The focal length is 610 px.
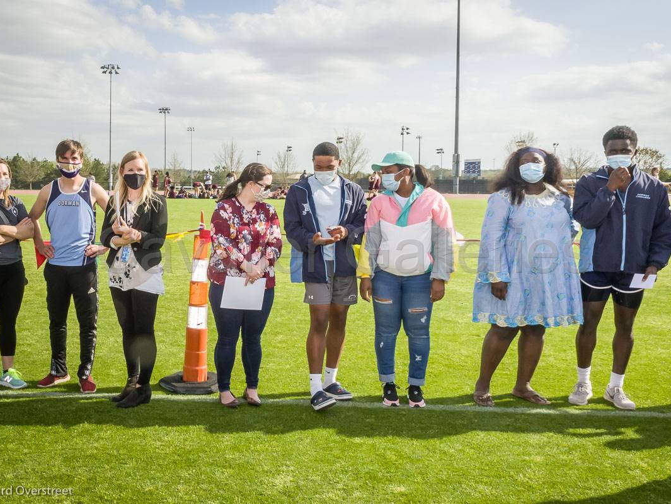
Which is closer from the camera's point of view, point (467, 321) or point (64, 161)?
point (64, 161)

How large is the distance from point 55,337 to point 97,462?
161 centimetres

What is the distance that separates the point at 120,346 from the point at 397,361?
2.74m

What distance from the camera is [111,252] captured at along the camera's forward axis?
4.45m

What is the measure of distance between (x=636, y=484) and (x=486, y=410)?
1252mm

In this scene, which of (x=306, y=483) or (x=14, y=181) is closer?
(x=306, y=483)

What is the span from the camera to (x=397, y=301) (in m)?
4.53

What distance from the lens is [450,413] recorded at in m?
4.37

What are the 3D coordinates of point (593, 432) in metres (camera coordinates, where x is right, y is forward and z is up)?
(1.72, 4.06, -1.20)

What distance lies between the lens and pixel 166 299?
8625 millimetres

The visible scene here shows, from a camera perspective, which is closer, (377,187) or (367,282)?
(367,282)

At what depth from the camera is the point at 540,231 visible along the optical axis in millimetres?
4356

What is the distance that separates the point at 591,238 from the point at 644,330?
3.01m

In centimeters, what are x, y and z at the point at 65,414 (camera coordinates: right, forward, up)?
(-186, 425, -112)

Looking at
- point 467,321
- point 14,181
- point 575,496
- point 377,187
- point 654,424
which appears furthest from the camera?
point 14,181

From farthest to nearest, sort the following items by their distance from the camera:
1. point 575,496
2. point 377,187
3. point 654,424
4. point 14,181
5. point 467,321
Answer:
point 14,181 → point 377,187 → point 467,321 → point 654,424 → point 575,496

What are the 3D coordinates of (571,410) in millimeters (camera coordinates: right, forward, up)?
(1725, 4455, -1159)

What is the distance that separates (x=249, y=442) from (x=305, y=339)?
9.37 feet

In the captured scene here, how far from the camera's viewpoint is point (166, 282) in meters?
10.1

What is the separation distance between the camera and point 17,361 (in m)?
5.53

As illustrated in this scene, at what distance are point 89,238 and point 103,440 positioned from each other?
161 centimetres

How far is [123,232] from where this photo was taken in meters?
4.31

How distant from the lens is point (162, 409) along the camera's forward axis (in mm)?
4399
